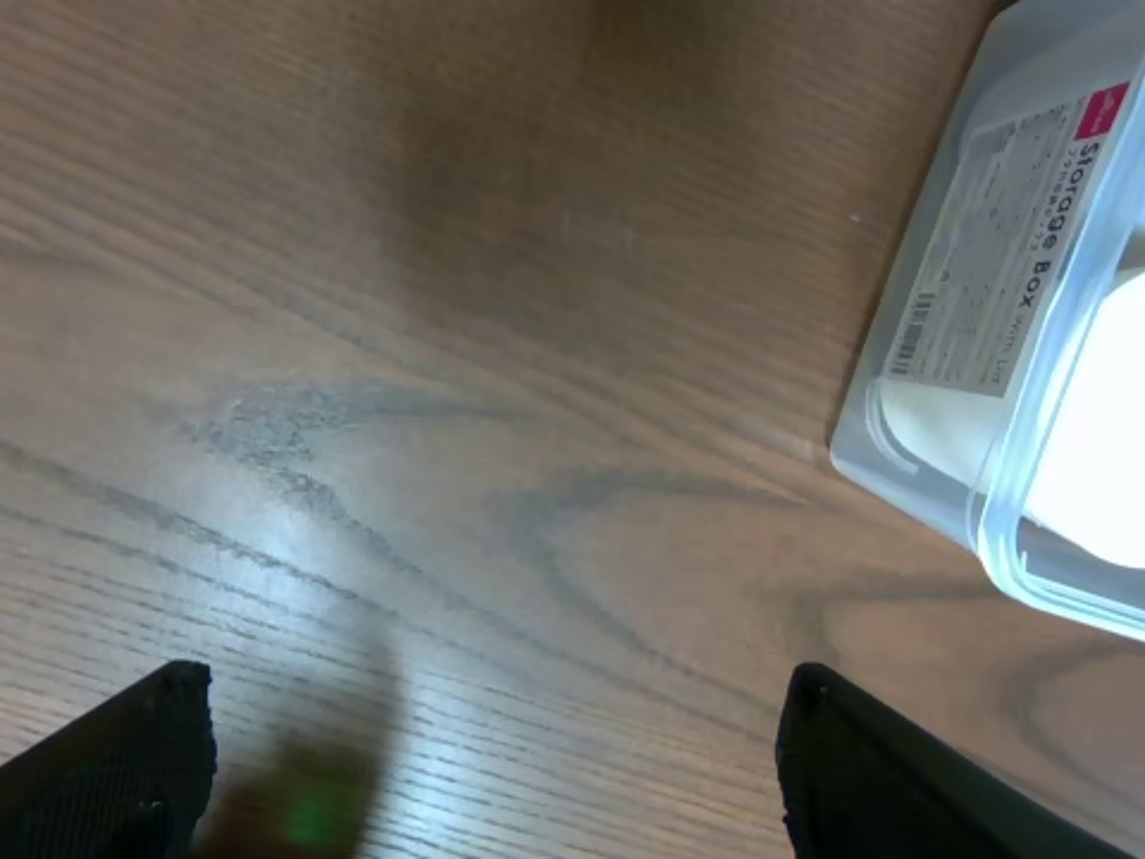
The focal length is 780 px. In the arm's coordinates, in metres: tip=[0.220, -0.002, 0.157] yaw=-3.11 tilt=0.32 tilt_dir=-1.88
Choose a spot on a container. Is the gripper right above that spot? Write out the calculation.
Container: at (974, 368)
Going straight down, the gripper lands at: (435, 457)
Offset right in the image ~ 0.139 m
Offset up in the image ~ 0.036 m
Image right, in the arm's axes = (cos(yaw), sin(yaw)) = (cos(-3.11), sin(-3.11)) = (-1.000, -0.032)
Image up, in the arm's axes = (-sin(yaw), cos(yaw)) = (0.032, -1.000)
Move = offset right * image right + offset up * image up = 0.139 * (-1.000, -0.032) + 0.036 * (0.032, -1.000) = (-0.138, -0.040) m
Goal = tip + move = (0.220, -0.002) + (-0.138, -0.040) = (0.082, -0.042) m
Distance to move = sqrt((-0.138)**2 + (-0.040)**2) = 0.144 m
Lined up (within 0.02 m)? 0.144 >= 0.02, so no
